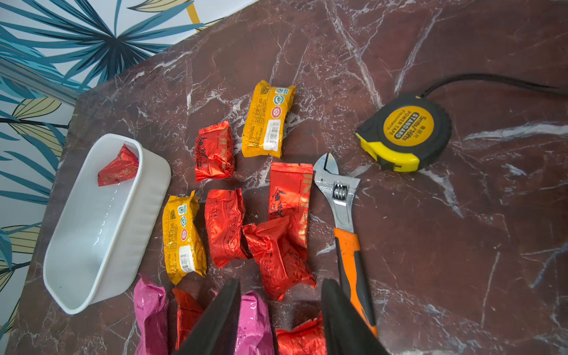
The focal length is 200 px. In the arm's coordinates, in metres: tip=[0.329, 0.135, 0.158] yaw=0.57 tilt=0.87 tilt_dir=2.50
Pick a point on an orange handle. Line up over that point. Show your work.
Orange handle: pixel (352, 274)
Going straight down, the gripper lands at: (329, 266)
Error right in the image ≈ 0.024 m
Error up in the image ≈ -0.005 m
Image right, in the arm's axes = (cos(yaw), sin(yaw)) = (cos(0.57), sin(0.57)) = (0.842, 0.540)
Image up, in the arm's axes = (-sin(yaw), cos(yaw)) = (-0.540, 0.842)
Move = error right × image right + error up × image up = 0.024 × (0.842, 0.540) + (-0.005) × (-0.540, 0.842) = (0.023, 0.009) m
New position = tip + move = (0.329, 0.135) + (0.023, 0.009) = (0.352, 0.144) m
Distance to move = √(0.023² + 0.009²) = 0.025 m
Lined up before the move (within 0.02 m)? 0.025 ≥ 0.02, so no
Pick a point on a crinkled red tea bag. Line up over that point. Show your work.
Crinkled red tea bag: pixel (290, 175)
Going straight down, the gripper lands at: (329, 266)
Error right in the image ≈ -0.036 m
Error up in the image ≈ 0.096 m
Image right, in the arm's axes = (cos(yaw), sin(yaw)) = (cos(0.57), sin(0.57)) = (0.842, 0.540)
Image up, in the arm's axes = (-sin(yaw), cos(yaw)) = (-0.540, 0.842)
Move = error right × image right + error up × image up = -0.036 × (0.842, 0.540) + 0.096 × (-0.540, 0.842) = (-0.082, 0.061) m
New position = tip + move = (0.329, 0.135) + (-0.082, 0.061) = (0.247, 0.196) m
Distance to move = √((-0.082)² + 0.061²) = 0.102 m
Lined up before the move (within 0.02 m)? 0.102 ≥ 0.02, so no
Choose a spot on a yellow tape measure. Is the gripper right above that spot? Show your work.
Yellow tape measure: pixel (405, 136)
Going straight down, the gripper lands at: (329, 266)
Error right in the image ≈ 0.086 m
Error up in the image ≈ 0.114 m
Image right, in the arm's axes = (cos(yaw), sin(yaw)) = (cos(0.57), sin(0.57)) = (0.842, 0.540)
Image up, in the arm's axes = (-sin(yaw), cos(yaw)) = (-0.540, 0.842)
Move = error right × image right + error up × image up = 0.086 × (0.842, 0.540) + 0.114 × (-0.540, 0.842) = (0.011, 0.142) m
New position = tip + move = (0.329, 0.135) + (0.011, 0.142) = (0.340, 0.277) m
Distance to move = √(0.011² + 0.142²) = 0.142 m
Lined up (within 0.02 m)? 0.142 ≥ 0.02, so no
